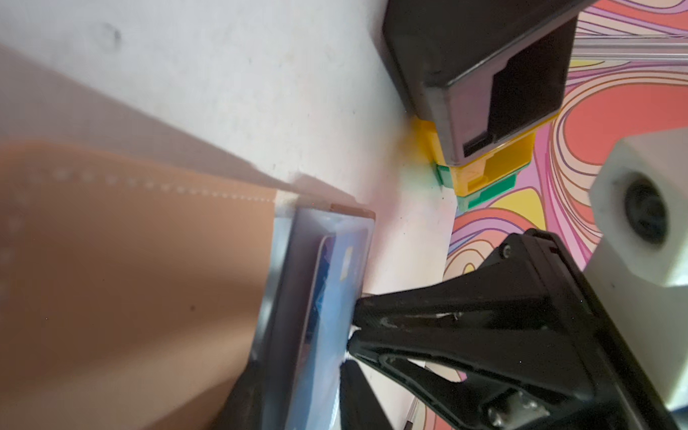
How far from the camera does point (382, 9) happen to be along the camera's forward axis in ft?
0.431

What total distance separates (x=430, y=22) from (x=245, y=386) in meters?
0.129

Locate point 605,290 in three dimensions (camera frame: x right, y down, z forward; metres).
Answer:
(0.105, 0.028, 0.155)

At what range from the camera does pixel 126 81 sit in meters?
0.043

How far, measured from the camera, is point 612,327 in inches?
5.87

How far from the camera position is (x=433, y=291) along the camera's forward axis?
15.2 cm

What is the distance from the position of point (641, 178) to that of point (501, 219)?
765 mm

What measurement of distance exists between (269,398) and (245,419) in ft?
0.081

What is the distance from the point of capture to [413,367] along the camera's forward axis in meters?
0.156

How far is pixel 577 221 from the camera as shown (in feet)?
2.564

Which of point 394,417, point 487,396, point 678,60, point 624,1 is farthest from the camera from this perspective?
point 678,60

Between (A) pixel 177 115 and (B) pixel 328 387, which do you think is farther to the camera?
(B) pixel 328 387

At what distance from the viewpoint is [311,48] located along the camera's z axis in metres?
0.082

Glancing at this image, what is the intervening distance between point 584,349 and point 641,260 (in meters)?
0.043

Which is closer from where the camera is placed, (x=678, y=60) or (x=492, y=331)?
(x=492, y=331)

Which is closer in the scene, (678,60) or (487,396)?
(487,396)

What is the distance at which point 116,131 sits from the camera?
0.044 m

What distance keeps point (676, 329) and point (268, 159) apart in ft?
0.444

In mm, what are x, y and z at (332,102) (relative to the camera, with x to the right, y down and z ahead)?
(-4, -34, 104)

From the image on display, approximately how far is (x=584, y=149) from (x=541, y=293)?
0.782 m

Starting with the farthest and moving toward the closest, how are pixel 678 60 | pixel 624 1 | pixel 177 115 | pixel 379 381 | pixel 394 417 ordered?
pixel 678 60 → pixel 624 1 → pixel 394 417 → pixel 379 381 → pixel 177 115

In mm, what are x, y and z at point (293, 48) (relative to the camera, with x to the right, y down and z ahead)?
(-12, -36, 75)

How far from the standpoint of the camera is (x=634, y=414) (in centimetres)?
13.1
